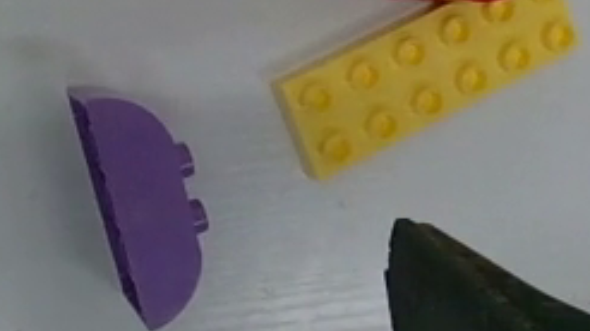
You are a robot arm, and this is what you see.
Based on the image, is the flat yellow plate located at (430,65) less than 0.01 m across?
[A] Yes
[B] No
B
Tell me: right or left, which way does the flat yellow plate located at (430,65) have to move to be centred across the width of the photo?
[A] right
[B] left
B
